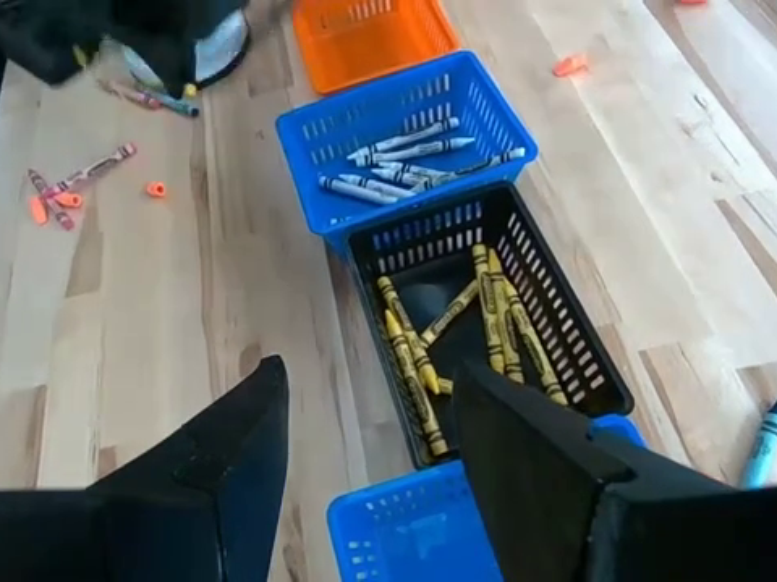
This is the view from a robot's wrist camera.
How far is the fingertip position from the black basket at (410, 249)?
10.0 inches.
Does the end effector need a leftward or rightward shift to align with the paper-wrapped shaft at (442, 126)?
Right.
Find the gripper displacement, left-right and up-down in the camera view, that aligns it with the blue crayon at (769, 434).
9.0 inches right, 4.6 inches down.
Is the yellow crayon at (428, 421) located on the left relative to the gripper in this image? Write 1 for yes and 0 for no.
0
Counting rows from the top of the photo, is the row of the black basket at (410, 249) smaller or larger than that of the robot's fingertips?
Smaller.
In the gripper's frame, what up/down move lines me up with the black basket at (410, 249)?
1.7 inches down.
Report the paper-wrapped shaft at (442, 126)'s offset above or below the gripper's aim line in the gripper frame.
1.2 inches up.
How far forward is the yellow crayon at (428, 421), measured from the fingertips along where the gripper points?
6.6 inches.
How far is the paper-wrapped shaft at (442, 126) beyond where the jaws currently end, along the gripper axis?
13.3 inches.
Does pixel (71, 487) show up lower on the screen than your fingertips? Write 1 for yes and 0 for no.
1.
